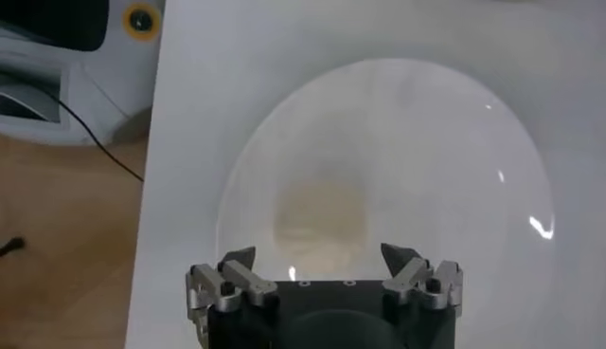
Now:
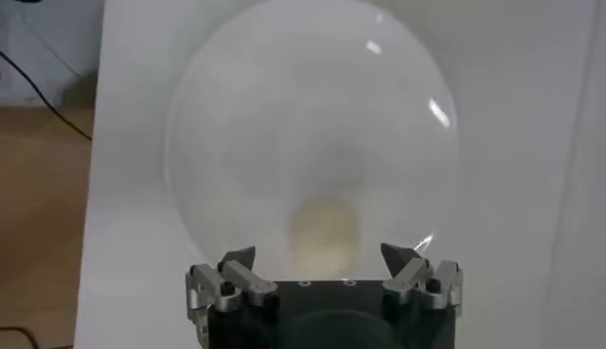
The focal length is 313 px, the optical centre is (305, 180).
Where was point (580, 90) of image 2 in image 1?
out of view
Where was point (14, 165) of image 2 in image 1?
[68, 199]
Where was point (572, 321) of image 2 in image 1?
out of view
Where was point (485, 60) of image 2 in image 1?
[577, 118]
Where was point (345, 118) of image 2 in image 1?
[413, 195]
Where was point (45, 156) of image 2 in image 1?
[95, 191]
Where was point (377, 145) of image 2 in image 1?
[450, 224]
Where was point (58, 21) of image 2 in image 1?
[111, 67]
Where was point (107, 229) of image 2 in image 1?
[152, 324]
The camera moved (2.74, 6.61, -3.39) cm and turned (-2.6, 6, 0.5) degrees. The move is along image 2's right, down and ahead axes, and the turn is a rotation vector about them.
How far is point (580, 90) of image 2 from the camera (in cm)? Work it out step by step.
Match in image 1: out of view, so can't triangulate
Depth by eye ≈ 42.7 cm
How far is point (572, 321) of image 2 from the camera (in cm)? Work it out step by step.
Match in image 1: out of view, so can't triangulate
Depth by eye ≈ 41.6 cm
